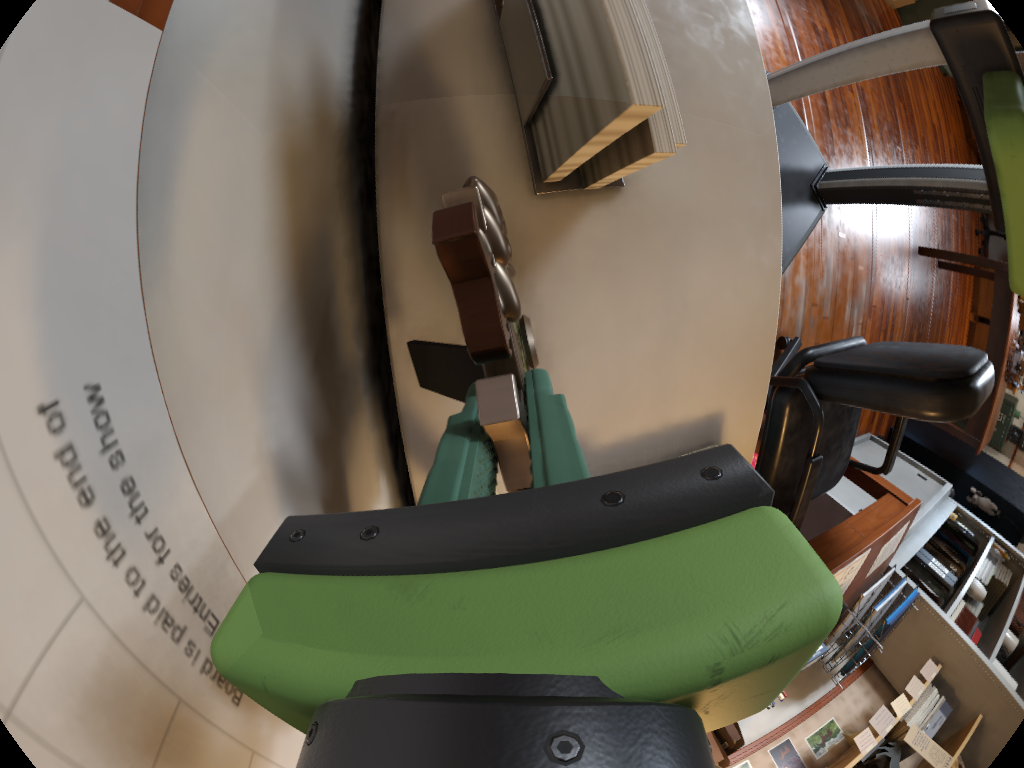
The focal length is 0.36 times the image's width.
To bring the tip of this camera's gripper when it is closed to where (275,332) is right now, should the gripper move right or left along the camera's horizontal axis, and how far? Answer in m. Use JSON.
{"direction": "left", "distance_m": 0.122}

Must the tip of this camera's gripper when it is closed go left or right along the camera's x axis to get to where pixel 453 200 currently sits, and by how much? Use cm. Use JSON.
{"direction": "left", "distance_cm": 2.4}

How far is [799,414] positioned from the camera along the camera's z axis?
28.80 inches

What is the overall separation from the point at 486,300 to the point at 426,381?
0.173 meters

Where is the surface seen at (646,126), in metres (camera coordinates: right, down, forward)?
(0.076, -0.145, 0.163)

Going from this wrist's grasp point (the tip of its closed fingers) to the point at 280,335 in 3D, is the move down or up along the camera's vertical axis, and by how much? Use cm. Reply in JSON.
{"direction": "up", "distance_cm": 3.2}

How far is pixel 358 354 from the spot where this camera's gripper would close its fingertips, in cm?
19.2

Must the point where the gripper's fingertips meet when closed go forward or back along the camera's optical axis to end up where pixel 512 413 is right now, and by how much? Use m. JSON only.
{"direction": "back", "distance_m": 0.064}

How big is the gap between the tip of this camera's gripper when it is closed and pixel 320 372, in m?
0.133

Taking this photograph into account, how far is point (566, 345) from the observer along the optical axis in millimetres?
339

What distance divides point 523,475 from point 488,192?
117 millimetres

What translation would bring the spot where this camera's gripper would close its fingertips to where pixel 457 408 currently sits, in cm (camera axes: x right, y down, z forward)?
(-5.2, 1.7, 15.9)

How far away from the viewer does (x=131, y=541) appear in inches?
1.71

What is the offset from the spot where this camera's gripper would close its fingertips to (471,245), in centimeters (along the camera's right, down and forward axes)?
(-1.2, -4.8, -8.1)

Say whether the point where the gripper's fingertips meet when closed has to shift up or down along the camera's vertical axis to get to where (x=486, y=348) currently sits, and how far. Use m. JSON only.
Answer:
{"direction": "up", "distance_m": 0.019}

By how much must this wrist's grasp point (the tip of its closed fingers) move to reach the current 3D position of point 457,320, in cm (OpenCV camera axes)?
(-4.8, -6.2, 13.3)

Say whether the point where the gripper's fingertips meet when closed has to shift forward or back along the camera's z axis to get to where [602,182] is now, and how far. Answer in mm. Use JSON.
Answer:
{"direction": "forward", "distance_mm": 73}

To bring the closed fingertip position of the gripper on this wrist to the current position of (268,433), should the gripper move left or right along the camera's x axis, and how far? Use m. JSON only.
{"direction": "left", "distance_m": 0.117}

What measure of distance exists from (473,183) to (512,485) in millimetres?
126

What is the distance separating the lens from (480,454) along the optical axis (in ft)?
0.397
